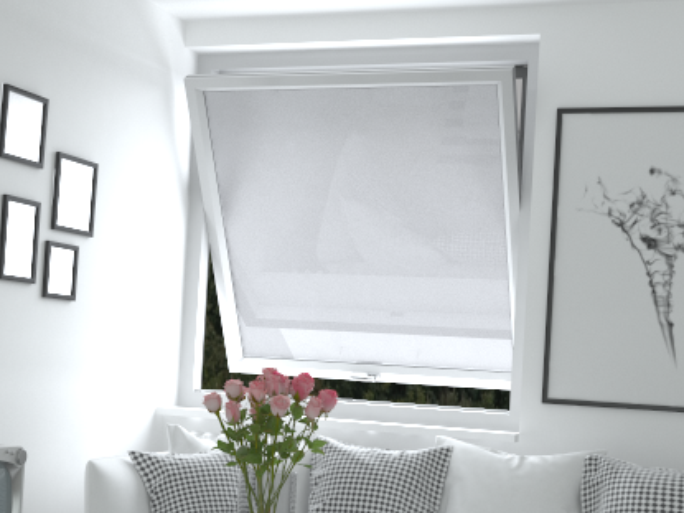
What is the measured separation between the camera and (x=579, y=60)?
5.48 metres

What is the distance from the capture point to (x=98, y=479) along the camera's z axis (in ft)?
15.7

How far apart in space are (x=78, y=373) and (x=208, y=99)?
1.32m

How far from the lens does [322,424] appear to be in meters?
5.57

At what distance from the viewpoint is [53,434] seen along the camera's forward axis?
498 cm

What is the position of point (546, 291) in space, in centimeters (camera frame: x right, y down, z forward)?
(73, 13, 544)

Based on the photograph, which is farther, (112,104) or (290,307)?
(290,307)

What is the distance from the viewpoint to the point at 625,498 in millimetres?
4789

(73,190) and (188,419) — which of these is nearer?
(73,190)

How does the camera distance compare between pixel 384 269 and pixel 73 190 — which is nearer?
pixel 73 190

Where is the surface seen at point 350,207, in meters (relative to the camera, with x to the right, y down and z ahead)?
(0.03, -0.20, 5.87)

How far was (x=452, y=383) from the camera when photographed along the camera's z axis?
604cm

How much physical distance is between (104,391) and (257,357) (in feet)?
3.58

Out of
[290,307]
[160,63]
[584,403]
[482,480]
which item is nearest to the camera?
[482,480]

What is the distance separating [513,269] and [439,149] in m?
0.55

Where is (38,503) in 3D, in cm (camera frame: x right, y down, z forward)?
(-103, 85, 489)

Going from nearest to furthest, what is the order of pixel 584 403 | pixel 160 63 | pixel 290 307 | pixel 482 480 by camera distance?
1. pixel 482 480
2. pixel 584 403
3. pixel 160 63
4. pixel 290 307

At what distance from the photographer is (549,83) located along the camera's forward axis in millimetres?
5504

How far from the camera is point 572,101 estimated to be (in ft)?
18.0

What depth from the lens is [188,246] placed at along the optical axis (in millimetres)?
6029

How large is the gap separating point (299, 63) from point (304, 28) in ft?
0.61

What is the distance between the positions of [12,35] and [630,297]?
2.35 m

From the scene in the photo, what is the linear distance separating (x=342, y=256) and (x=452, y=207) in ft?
1.70
